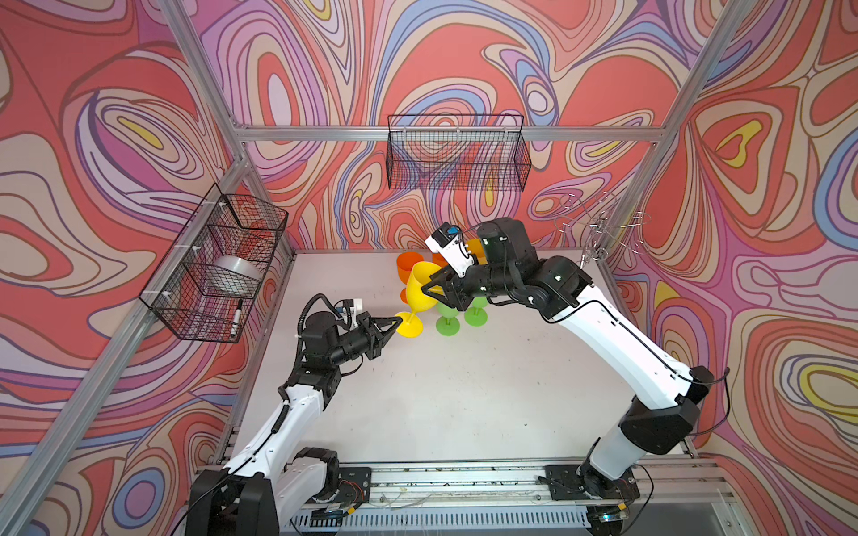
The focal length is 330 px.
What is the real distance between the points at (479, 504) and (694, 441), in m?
0.594
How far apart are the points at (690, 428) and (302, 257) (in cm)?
120.8
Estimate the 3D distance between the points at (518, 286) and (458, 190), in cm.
70.6
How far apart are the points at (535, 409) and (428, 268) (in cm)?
49.1
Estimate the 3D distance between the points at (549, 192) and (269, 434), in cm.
103.3
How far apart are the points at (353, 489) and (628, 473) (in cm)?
63.5
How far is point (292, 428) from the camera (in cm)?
49.7
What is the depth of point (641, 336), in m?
0.446
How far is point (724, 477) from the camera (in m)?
0.759
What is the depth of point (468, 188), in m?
1.099
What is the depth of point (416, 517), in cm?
70.8
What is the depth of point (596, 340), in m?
0.456
